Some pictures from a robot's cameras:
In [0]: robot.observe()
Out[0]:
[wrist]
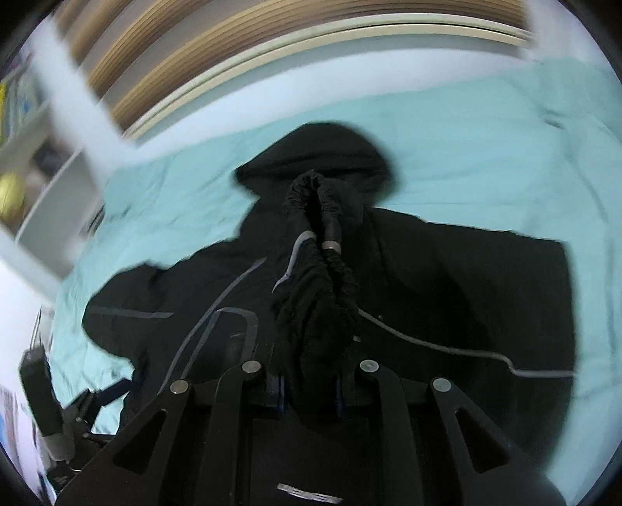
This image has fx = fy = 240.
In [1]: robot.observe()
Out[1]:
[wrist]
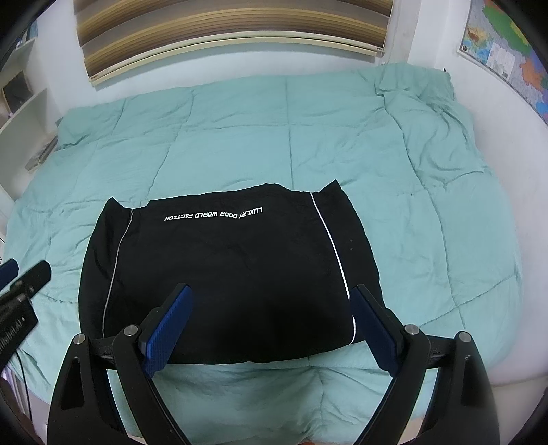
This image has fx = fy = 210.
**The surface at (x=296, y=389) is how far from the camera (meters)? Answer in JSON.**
{"result_m": 0.261}

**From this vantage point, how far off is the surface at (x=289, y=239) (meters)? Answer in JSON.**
{"result_m": 0.391}

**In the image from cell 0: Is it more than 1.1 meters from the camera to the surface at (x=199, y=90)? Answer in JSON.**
{"result": false}

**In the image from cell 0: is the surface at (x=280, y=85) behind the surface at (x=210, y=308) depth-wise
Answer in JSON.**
{"result": true}

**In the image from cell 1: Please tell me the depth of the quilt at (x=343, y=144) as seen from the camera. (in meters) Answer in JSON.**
{"result_m": 0.550}

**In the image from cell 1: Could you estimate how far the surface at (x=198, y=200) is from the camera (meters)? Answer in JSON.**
{"result_m": 0.424}

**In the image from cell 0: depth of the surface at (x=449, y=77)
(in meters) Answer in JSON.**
{"result_m": 0.450}

